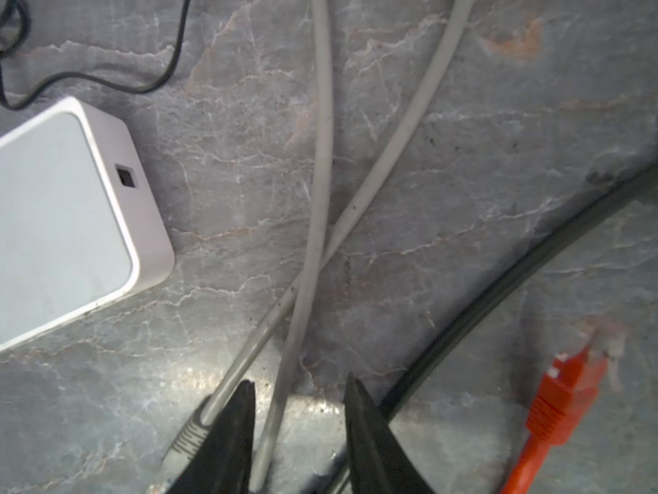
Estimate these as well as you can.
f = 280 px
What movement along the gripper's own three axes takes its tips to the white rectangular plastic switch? left: 3.9 inches, up: 1.6 inches, forward: 1.3 inches
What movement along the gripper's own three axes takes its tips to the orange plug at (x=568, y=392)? right: 3.3 inches, up: 0.4 inches, back: 0.3 inches
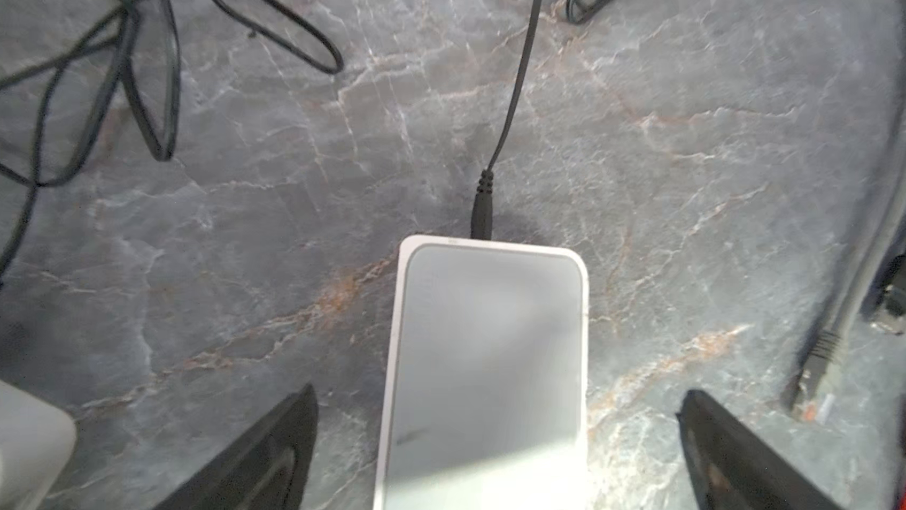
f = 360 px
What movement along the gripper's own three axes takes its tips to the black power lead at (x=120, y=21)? left: 5.3 inches, up: 3.4 inches, forward: 3.5 inches
